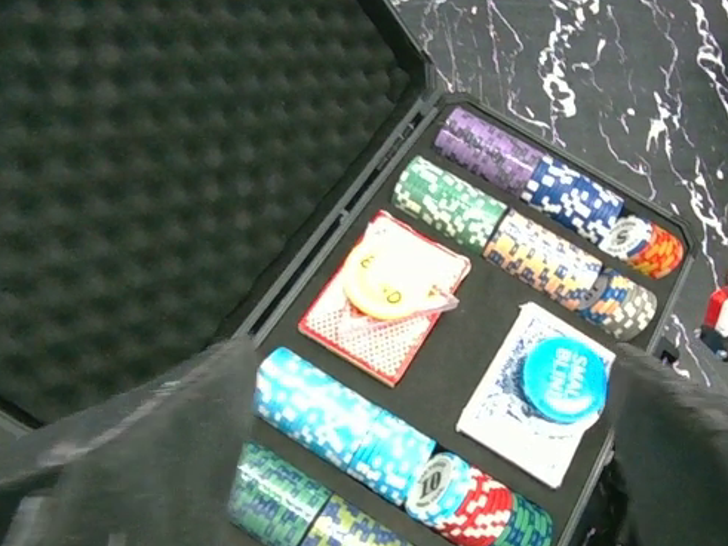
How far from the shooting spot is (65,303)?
34.0cm

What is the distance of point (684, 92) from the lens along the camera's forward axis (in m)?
0.535

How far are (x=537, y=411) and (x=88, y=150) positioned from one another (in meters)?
0.272

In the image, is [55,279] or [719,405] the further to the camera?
[55,279]

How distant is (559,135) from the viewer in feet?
1.665

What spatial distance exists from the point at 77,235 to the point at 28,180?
34mm

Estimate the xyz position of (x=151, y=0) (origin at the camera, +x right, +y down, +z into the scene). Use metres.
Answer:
(-0.112, -0.146, 0.358)

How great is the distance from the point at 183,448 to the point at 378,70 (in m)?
0.375

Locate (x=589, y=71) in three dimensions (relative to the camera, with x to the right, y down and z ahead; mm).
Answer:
(195, -174, 537)

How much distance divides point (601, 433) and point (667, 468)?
276mm

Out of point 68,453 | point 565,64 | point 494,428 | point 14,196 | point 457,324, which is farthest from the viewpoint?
point 565,64

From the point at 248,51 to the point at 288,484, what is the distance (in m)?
0.249

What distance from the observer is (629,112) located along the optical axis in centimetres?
52.2

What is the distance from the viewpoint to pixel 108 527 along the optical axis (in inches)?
3.44

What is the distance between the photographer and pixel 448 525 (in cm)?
32.8

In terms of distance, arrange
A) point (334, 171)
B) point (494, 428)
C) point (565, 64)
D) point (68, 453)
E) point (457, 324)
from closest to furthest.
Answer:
point (68, 453) → point (494, 428) → point (457, 324) → point (334, 171) → point (565, 64)

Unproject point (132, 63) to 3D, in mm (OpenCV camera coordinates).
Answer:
(-121, -111, 354)

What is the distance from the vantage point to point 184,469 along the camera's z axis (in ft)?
0.367

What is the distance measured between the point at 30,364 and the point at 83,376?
2.5cm

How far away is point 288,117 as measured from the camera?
1.338 feet

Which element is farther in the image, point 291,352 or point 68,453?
point 291,352

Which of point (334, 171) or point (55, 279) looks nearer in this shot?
point (55, 279)

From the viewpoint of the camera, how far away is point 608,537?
36.0 cm
